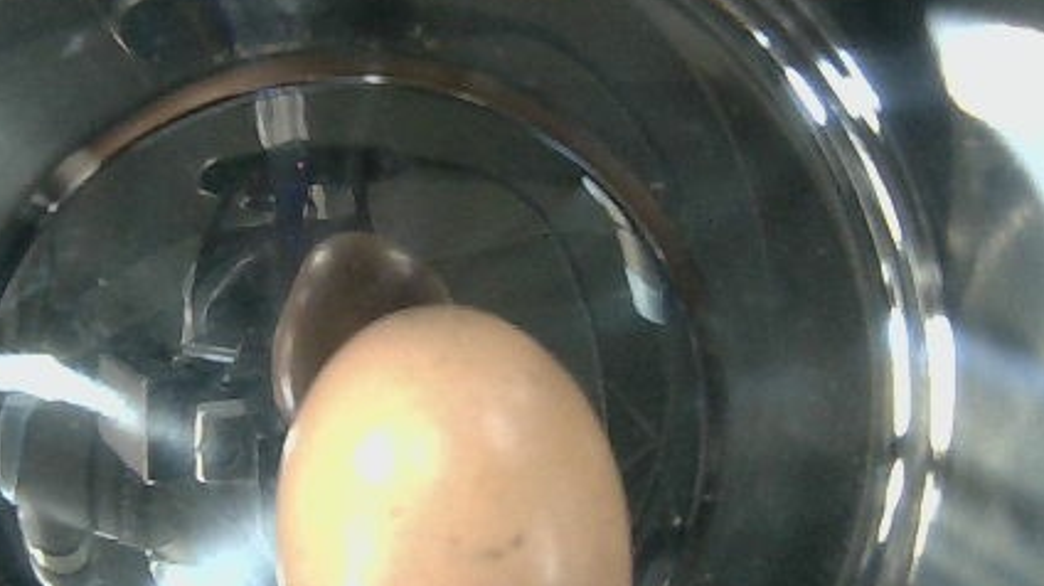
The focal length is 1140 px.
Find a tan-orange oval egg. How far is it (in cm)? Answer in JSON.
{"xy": [456, 567], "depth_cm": 12.7}
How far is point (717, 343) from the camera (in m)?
0.203
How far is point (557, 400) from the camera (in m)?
0.144
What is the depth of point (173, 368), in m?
0.191
